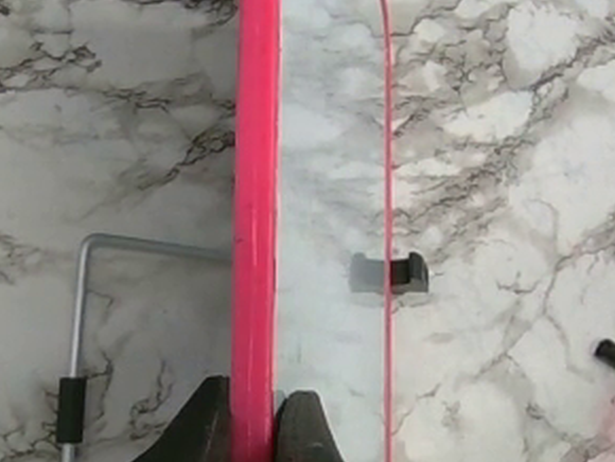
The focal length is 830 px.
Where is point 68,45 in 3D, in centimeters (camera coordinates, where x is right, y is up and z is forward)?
(-10.2, 7.9, 36.0)

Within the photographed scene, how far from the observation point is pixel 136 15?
14.96 inches

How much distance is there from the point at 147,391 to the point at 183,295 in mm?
45

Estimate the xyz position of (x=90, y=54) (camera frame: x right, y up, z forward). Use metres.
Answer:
(-0.094, 0.076, 0.364)

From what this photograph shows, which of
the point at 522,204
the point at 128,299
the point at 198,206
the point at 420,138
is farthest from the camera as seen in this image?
the point at 522,204

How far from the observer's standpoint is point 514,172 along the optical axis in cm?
49.1

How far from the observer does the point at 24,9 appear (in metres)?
0.352

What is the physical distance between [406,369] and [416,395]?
15mm

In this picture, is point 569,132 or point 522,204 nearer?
point 522,204

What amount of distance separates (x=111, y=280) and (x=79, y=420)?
0.061 meters

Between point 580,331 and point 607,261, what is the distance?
0.054 m

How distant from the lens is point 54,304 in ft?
1.096

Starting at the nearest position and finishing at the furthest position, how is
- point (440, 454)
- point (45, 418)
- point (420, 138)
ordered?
1. point (45, 418)
2. point (440, 454)
3. point (420, 138)

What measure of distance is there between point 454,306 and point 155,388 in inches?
6.95

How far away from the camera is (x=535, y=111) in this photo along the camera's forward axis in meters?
0.511

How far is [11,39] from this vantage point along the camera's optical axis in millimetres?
347

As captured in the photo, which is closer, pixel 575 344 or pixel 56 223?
pixel 56 223

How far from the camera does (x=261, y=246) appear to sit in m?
0.134

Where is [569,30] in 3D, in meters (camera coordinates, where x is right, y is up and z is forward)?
(0.166, 0.126, 0.542)

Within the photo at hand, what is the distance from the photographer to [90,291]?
34.3cm

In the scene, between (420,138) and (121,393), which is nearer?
(121,393)

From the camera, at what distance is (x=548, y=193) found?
50.4cm

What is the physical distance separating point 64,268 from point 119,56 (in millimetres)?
99
